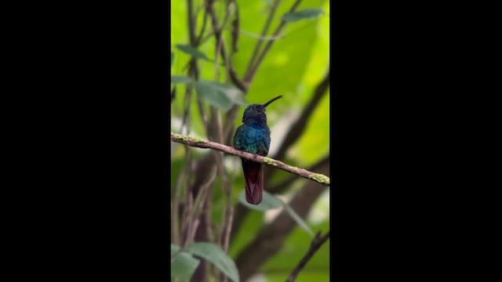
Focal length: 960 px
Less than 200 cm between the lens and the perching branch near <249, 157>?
yes

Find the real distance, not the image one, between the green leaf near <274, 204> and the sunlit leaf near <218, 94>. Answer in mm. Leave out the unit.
111

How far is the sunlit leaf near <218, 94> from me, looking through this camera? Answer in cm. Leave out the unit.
86.0

